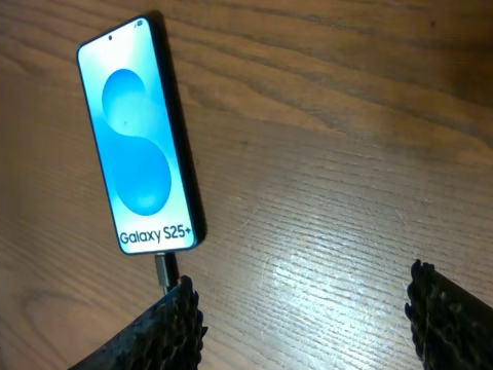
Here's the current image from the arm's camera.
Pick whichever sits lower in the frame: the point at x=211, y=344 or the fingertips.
the point at x=211, y=344
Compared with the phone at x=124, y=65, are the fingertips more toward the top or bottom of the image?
bottom
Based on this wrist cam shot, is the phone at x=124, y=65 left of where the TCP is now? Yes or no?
yes
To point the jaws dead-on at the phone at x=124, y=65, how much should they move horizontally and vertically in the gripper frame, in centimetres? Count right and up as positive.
-11.3, 5.1
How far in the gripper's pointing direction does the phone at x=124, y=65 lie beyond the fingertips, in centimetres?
16.0
